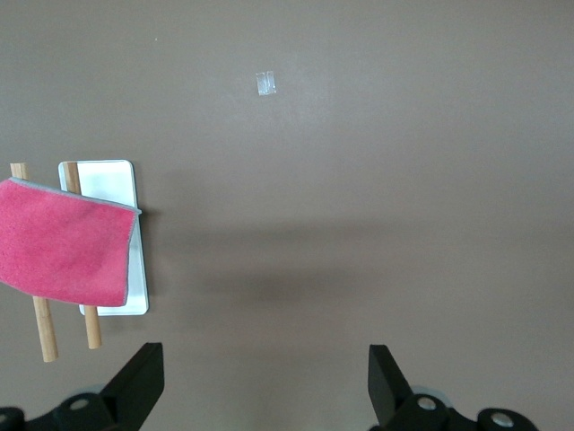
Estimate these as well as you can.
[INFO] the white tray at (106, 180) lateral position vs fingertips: Left 261 mm.
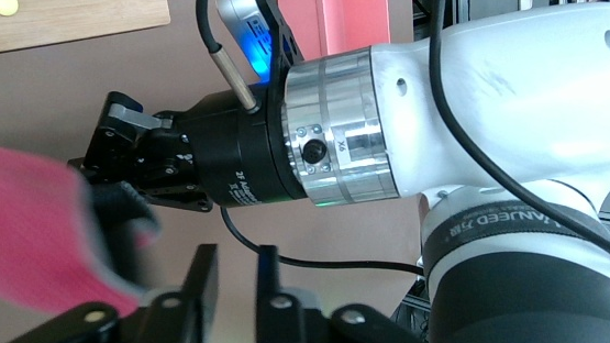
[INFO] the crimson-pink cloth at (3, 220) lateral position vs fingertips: Left 129 mm.
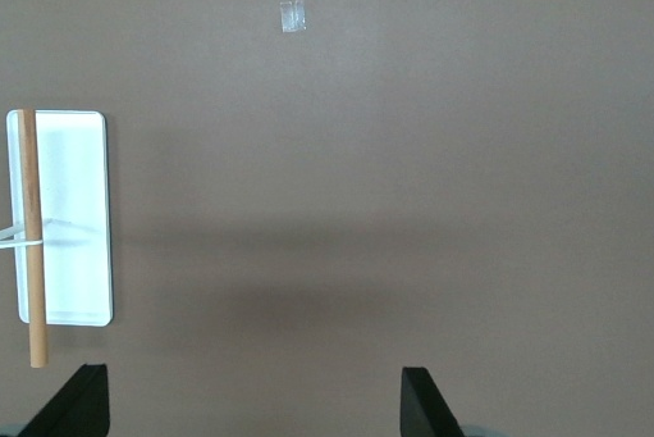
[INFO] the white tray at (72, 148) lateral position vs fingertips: Left 225 mm.
